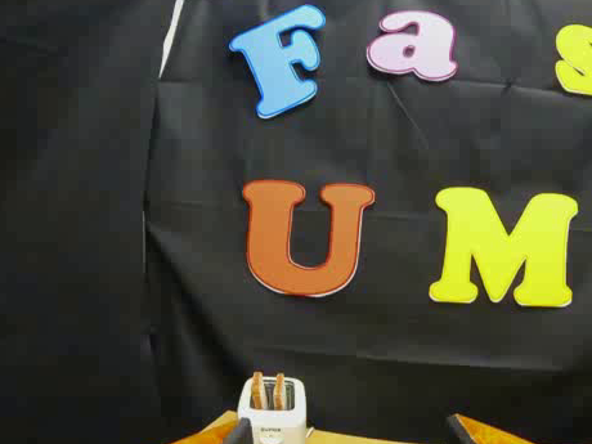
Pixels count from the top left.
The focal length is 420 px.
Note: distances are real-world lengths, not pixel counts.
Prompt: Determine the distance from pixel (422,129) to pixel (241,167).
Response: About 470 millimeters apart.

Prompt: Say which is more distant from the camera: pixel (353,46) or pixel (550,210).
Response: The more distant is pixel (353,46).

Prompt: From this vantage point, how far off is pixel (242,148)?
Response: It's roughly 1060 millimeters from the lens.

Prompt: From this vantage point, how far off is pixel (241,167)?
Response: It's about 1053 millimeters away.

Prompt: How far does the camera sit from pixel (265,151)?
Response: Roughly 1042 millimeters.

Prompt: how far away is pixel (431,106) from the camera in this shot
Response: About 944 millimeters from the camera.

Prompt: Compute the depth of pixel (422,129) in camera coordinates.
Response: Estimated at 946 millimeters.

